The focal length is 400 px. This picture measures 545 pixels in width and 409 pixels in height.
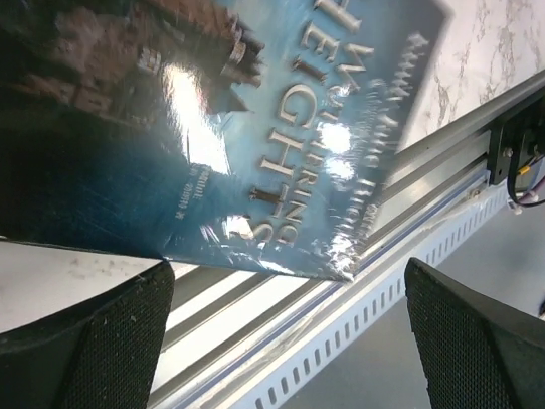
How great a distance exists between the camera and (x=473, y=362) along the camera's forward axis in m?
0.09

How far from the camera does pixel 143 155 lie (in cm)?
13.5

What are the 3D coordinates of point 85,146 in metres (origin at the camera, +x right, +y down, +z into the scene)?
(-0.058, -0.018, 0.124)

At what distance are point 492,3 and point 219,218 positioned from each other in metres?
0.28

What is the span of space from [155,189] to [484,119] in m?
0.32

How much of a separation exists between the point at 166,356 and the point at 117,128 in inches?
4.87

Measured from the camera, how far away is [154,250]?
0.15 meters

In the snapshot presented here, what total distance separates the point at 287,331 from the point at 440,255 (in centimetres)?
19.6

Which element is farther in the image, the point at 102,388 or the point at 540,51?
the point at 540,51

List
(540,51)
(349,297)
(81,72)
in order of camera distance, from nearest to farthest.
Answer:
(81,72), (349,297), (540,51)

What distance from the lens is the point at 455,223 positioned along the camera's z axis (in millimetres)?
368

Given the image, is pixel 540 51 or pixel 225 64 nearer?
pixel 225 64

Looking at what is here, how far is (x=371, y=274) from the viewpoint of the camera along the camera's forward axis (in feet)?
0.98

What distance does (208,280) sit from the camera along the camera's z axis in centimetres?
20.3

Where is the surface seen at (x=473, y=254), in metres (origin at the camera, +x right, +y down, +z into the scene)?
(0.224, 0.055, 0.426)

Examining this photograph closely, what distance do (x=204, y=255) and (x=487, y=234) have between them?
1.272 feet

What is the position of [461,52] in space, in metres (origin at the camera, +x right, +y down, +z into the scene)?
(0.142, -0.114, 0.291)

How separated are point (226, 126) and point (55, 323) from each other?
0.286 feet

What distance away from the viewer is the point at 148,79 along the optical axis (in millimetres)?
128

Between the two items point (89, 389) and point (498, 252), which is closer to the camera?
point (89, 389)

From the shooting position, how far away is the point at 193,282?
19.8 centimetres

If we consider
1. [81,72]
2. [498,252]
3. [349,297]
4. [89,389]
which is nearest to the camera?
[89,389]

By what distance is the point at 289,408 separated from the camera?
0.929 ft
